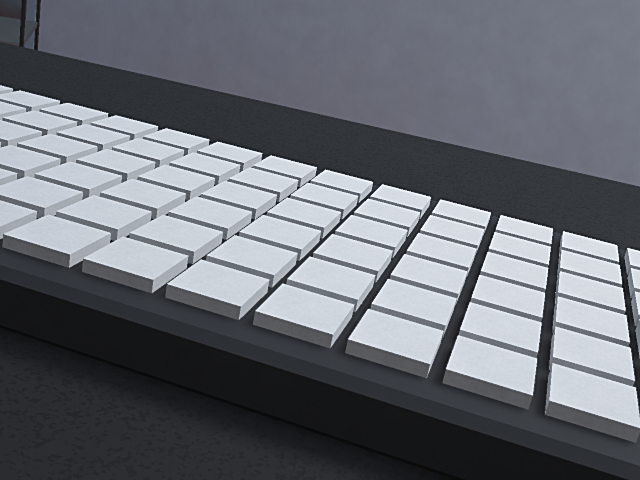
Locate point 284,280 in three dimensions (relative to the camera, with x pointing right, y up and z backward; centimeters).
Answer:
(-0.8, -0.9, -18.4)

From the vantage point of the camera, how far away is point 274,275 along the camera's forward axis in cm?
17.9

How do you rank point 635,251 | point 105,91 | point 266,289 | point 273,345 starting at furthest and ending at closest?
point 105,91 > point 635,251 > point 266,289 > point 273,345

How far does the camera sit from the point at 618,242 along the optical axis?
0.310 metres

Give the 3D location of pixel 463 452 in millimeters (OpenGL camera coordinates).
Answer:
(25, -37, -145)

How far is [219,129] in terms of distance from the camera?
0.361 meters

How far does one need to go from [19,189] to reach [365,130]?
0.782 ft

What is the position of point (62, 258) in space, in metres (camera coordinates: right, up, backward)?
(-0.053, -0.004, -0.170)

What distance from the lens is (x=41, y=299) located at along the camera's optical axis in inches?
6.41

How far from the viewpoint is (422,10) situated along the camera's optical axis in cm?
239.3

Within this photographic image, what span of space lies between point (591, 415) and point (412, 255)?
2.83 inches

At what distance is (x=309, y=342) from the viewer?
0.520 feet

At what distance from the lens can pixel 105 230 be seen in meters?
0.188

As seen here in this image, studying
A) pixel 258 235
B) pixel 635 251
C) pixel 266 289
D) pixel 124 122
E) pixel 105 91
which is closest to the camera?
pixel 266 289

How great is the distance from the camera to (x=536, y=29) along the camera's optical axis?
7.317ft

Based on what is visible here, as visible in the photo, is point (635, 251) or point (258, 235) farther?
point (635, 251)

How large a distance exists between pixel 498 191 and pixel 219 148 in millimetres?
135

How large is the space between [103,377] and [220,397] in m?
0.023

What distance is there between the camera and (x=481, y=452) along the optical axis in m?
0.144

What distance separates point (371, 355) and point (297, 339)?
15 mm

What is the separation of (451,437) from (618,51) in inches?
85.95

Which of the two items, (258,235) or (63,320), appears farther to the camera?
(258,235)

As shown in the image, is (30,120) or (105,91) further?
(105,91)
